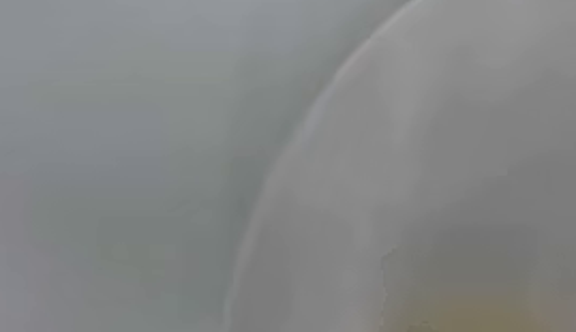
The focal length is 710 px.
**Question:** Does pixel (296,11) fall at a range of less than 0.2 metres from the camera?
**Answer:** No

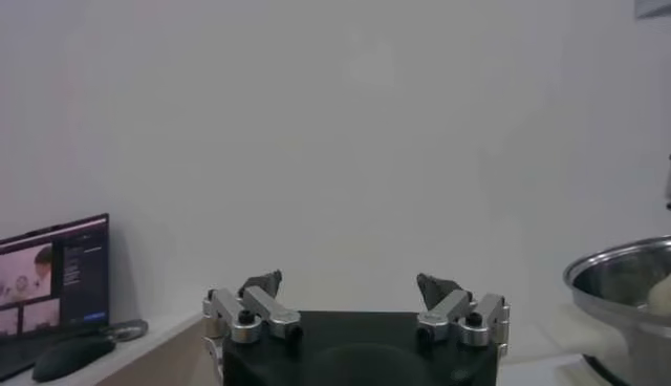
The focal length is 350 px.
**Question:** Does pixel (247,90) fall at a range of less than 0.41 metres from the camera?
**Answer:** No

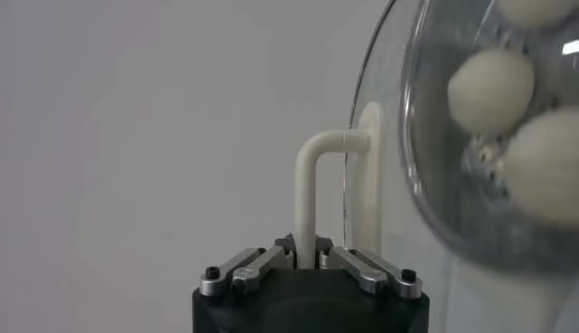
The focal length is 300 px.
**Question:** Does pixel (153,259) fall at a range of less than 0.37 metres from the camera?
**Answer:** No

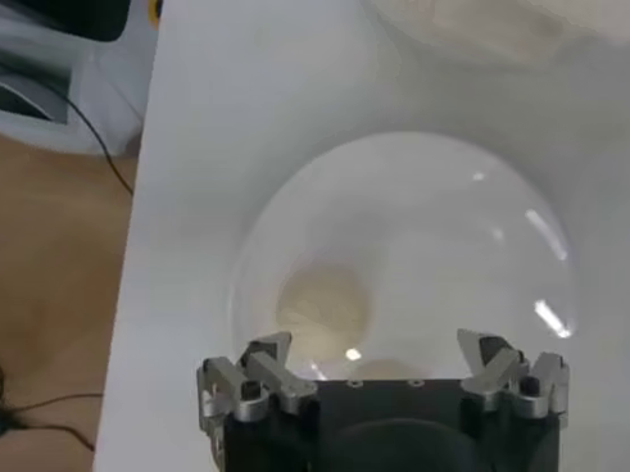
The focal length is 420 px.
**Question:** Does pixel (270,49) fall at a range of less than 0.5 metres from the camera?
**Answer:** Yes

